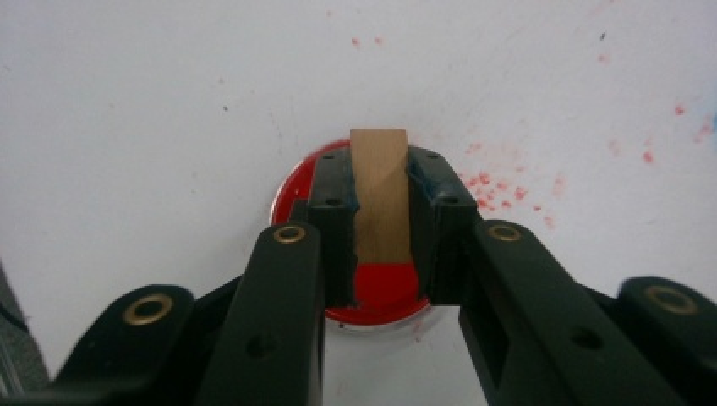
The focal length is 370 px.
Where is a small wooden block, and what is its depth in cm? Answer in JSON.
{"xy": [379, 146], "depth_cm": 10.6}
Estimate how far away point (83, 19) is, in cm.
20.6
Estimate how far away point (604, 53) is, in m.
0.18
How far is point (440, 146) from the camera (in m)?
0.17
